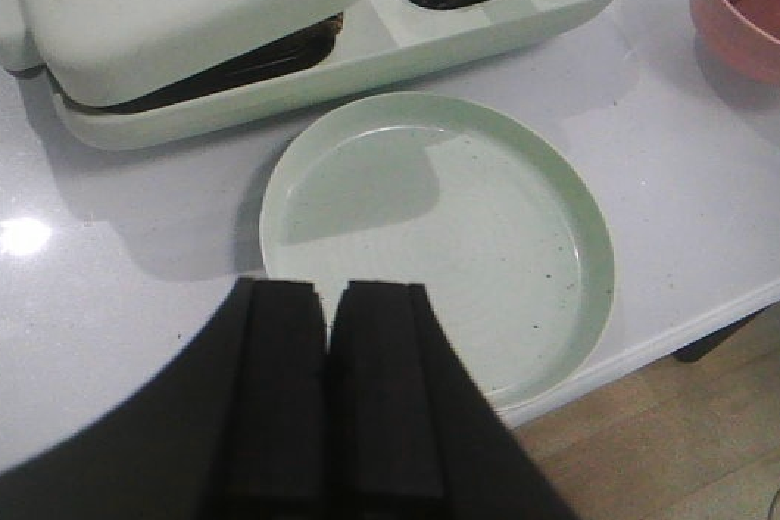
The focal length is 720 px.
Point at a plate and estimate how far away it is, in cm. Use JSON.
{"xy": [405, 187], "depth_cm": 40.5}
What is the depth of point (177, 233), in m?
0.379
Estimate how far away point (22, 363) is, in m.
0.335
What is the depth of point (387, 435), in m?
0.077
